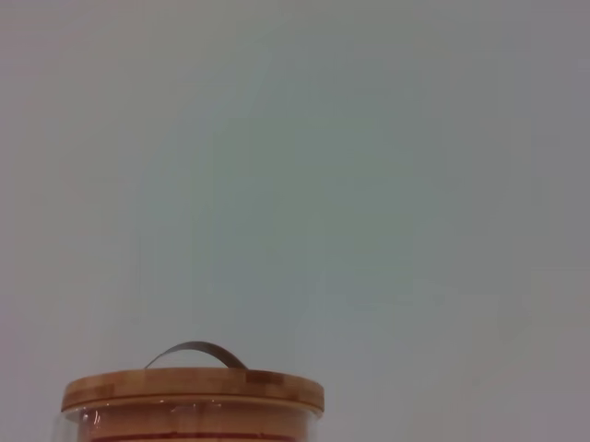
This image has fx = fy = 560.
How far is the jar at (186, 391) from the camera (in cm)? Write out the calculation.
Actual size ≈ 13.5 cm
Edges: (65, 391), (323, 391)
Size in pixels = 323 − 65 = 258 px
Distance = focal length × actual size / size in pixels = 560 × 13.5 / 258 = 29.3 cm
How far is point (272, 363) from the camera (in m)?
0.415
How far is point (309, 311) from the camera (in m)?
0.421
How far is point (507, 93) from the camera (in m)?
0.445
